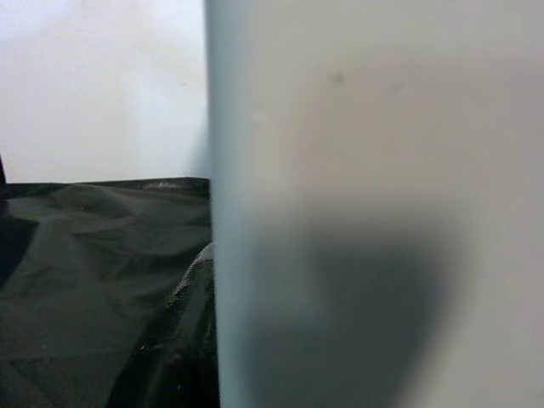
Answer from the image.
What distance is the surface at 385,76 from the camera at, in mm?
~60 millimetres
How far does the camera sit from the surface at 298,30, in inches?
~2.4 inches
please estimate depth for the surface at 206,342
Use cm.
~6.3 centimetres
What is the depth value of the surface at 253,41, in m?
~0.063 metres
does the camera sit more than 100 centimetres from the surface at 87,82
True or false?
false
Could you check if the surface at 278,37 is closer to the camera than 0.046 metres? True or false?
false
